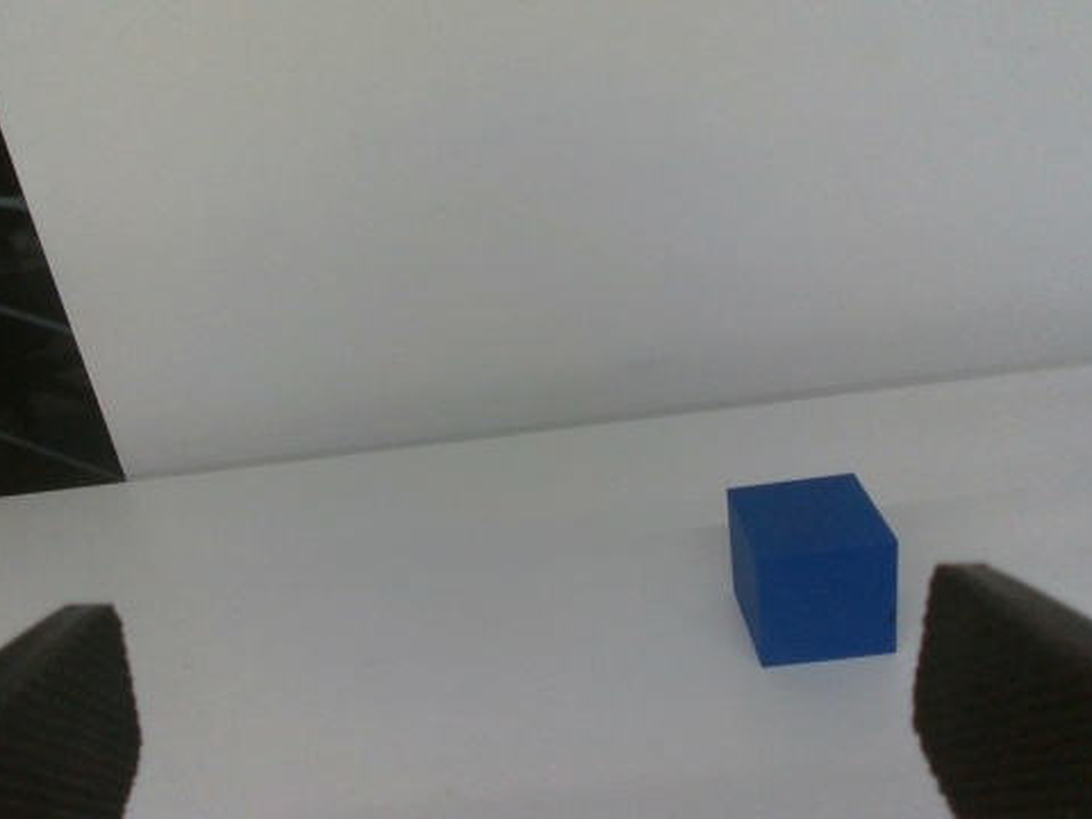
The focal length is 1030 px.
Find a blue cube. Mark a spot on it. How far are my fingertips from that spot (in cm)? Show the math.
Where the fingertips would meet: at (516, 678), depth ≈ 11.9 cm
Blue cube: at (813, 542), depth ≈ 37.1 cm
Ahead = object depth − fingertip depth = 37.1 − 11.9 = 25.2 cm
Right of the fingertips ≈ 11.5 cm
Down from the fingertips ≈ 1.7 cm
Total distance = √(ahead² + right² + down²) = √(25.2² + 11.5² + 1.7²) = 27.8 cm
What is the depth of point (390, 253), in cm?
60.0
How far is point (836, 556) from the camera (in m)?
0.367
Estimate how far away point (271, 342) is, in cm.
62.5
